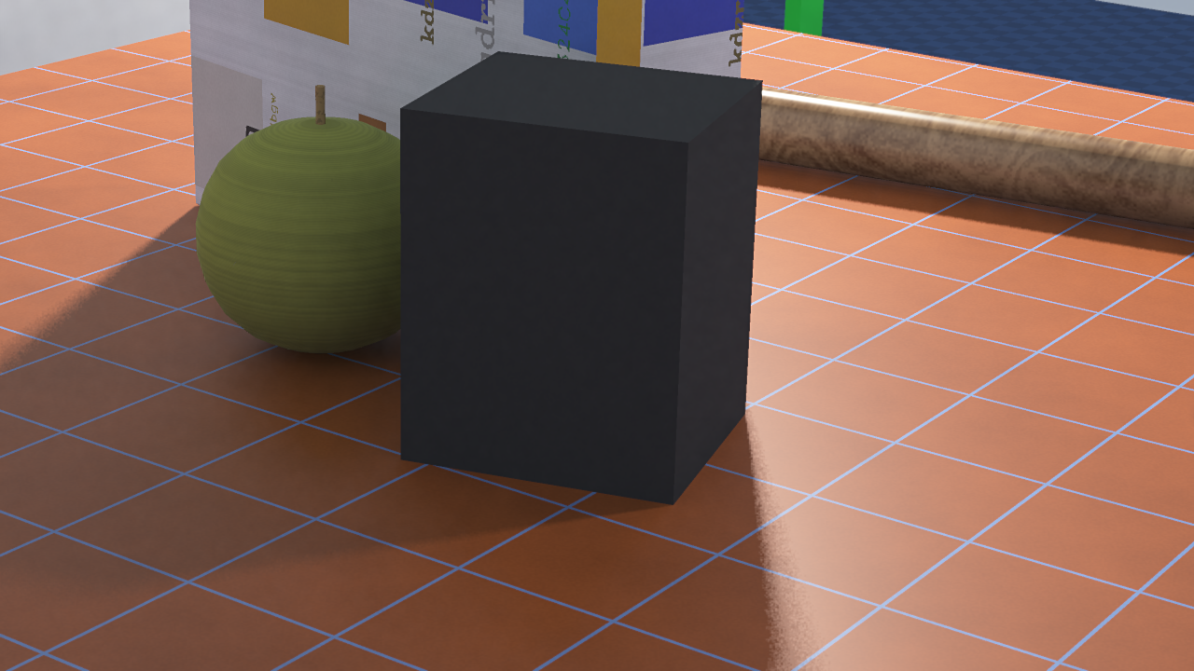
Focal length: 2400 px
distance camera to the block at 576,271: 54.7 cm
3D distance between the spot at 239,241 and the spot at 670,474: 13.6 cm
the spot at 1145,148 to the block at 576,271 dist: 28.7 cm
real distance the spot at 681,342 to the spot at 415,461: 7.6 cm
